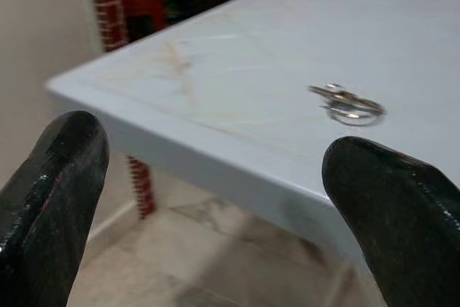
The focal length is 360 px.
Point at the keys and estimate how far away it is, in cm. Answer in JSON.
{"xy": [345, 103], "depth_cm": 31.6}
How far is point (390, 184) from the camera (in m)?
0.08
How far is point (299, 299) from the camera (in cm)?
88.5
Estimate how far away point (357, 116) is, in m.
0.30
